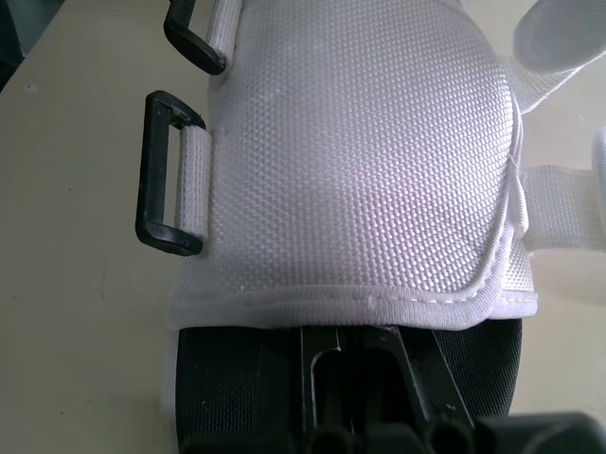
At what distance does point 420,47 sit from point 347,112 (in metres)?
0.027

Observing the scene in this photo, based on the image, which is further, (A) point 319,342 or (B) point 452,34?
(B) point 452,34

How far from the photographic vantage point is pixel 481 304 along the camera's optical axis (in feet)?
0.229

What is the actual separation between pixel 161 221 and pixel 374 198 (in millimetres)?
39

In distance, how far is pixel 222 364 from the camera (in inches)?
2.73

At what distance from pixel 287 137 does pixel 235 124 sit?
0.042 ft

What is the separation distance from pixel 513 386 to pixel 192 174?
8.5cm

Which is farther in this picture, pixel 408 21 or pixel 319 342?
pixel 408 21

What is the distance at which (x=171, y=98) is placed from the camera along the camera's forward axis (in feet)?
0.242

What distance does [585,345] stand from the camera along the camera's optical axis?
0.379ft

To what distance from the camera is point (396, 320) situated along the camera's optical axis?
61 millimetres

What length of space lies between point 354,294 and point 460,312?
0.071 feet

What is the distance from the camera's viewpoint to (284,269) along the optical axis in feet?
0.214

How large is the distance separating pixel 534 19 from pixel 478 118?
39mm

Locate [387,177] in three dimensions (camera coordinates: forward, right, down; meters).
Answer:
(0.072, 0.016, -0.010)

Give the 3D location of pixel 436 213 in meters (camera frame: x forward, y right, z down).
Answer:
(0.073, 0.026, -0.003)

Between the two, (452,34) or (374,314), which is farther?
(452,34)

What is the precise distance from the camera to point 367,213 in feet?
0.223

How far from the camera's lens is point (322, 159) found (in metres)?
0.071

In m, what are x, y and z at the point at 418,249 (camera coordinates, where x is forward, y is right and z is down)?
(0.069, 0.021, 0.004)

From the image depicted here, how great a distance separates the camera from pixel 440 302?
66mm
